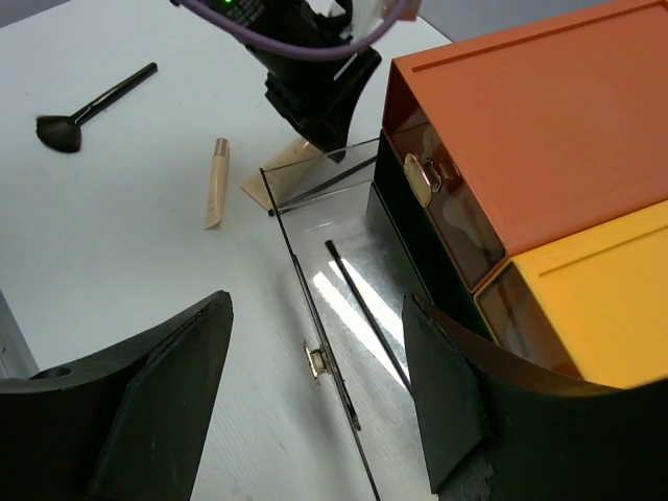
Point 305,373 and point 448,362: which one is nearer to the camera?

point 448,362

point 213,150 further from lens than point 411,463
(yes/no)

Yes

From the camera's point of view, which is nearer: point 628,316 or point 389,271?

point 628,316

